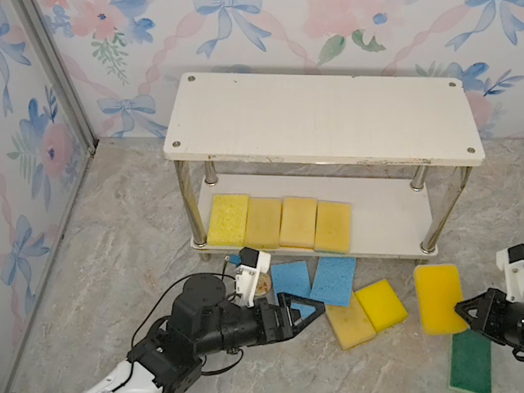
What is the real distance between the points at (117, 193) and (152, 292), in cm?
28.5
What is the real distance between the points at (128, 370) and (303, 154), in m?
0.381
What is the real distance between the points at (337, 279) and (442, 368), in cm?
25.0
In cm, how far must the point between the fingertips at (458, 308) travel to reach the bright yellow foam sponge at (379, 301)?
19.3
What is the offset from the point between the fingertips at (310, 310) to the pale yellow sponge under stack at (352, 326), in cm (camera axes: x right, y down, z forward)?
8.7, 6.7, 14.3
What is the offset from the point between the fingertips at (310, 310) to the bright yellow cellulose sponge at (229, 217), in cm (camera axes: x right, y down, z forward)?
-15.8, -13.4, 22.8
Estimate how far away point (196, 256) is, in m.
1.004
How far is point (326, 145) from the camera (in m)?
0.745
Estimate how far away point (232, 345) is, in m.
0.679
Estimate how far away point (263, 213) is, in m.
0.989
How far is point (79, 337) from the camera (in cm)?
90.3
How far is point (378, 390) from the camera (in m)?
0.849
